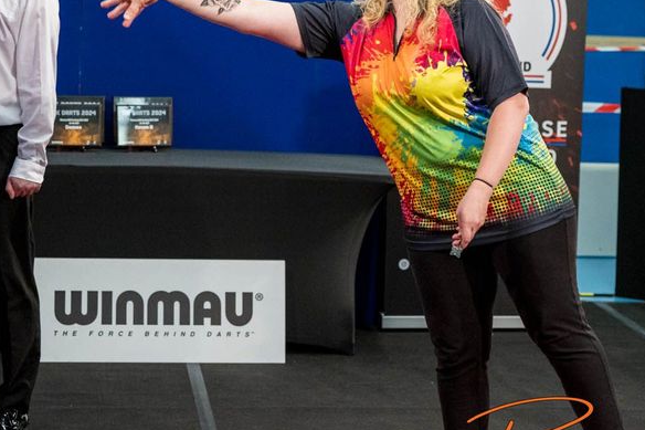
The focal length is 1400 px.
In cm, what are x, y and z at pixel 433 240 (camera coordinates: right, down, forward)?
(24, 6, 307)

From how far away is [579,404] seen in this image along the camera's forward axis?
3.07 metres

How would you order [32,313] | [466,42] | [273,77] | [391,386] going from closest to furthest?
[466,42] < [32,313] < [391,386] < [273,77]

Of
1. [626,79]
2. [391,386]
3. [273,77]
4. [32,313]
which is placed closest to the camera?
[32,313]

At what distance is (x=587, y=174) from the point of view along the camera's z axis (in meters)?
7.59

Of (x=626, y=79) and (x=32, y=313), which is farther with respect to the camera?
(x=626, y=79)

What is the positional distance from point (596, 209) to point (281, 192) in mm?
3204

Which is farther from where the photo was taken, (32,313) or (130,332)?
(130,332)

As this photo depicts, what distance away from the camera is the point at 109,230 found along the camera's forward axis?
5066 mm

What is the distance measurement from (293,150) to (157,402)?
166 cm

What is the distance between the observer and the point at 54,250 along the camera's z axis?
16.6ft

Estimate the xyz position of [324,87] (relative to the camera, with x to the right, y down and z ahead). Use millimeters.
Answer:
(7, -531, 5826)

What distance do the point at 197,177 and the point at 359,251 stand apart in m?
0.75

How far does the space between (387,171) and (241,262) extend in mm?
622

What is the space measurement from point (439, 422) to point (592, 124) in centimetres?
528

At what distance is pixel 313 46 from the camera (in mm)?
3107

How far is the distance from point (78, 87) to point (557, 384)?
7.43ft

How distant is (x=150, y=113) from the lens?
547 cm

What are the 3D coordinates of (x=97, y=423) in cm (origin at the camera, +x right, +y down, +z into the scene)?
(-67, 62, 423)

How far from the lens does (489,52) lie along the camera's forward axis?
115 inches

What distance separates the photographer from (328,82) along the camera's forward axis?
19.1ft

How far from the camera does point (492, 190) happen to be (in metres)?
2.91

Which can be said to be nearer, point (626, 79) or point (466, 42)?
point (466, 42)
